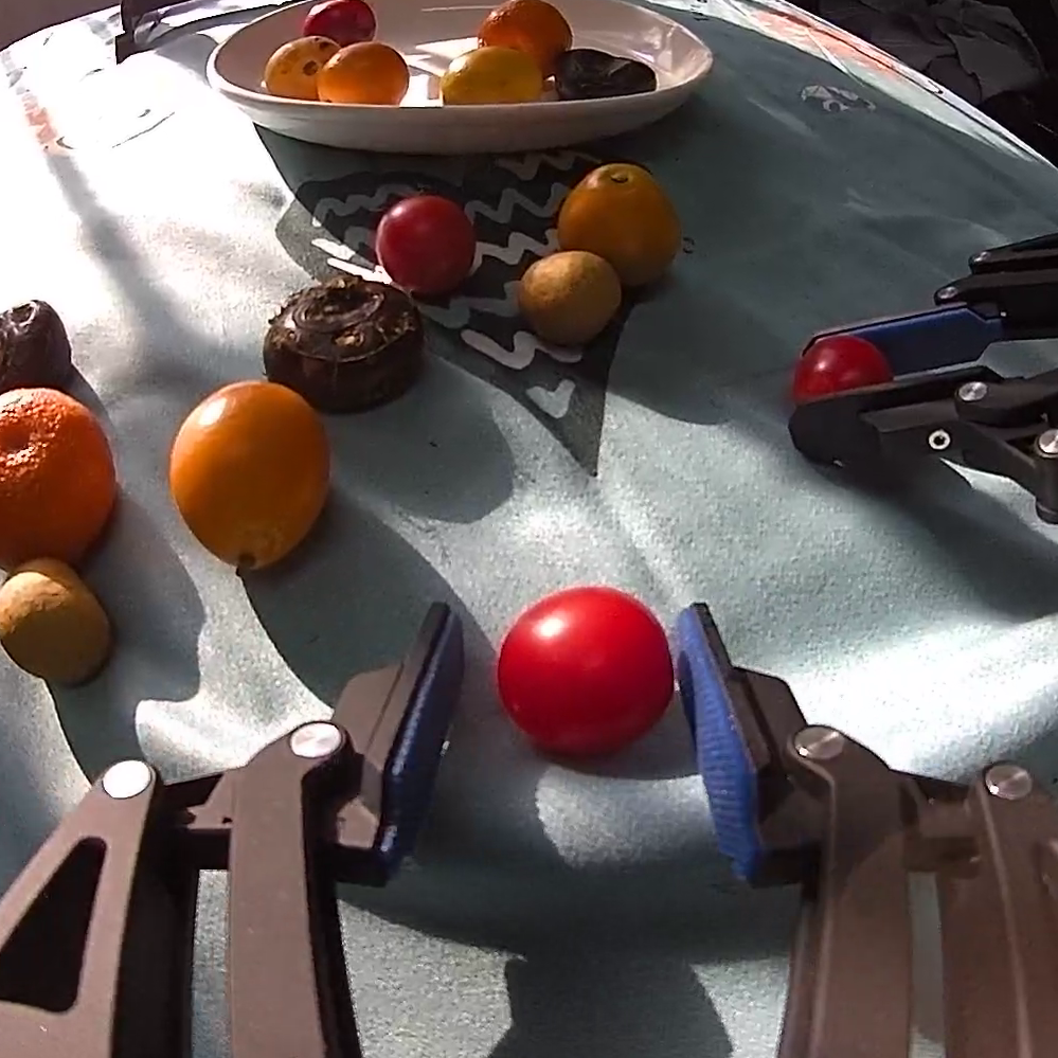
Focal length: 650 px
The bright red fruit near (583, 662) is approximately 1.2 in in width.
The distance from the camera to the white plate is 13.5 in.
Given the pale blue cloth and the dark round fruit near (347, 346), the farther one from the lens is the dark round fruit.
